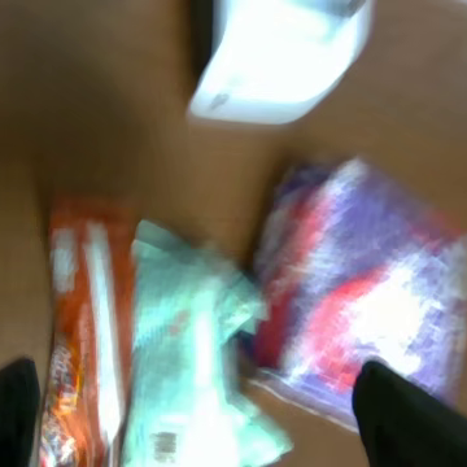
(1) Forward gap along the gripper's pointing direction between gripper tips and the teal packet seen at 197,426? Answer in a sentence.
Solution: Ignoring sideways offset, the teal packet seen at 197,426 is ahead of the fingertips along the gripper's pointing direction by 6 cm.
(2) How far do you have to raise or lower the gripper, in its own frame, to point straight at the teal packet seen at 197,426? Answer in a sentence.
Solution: The TCP, moving up or down in the gripper frame to center on the teal packet seen at 197,426, needs to go 9 cm down.
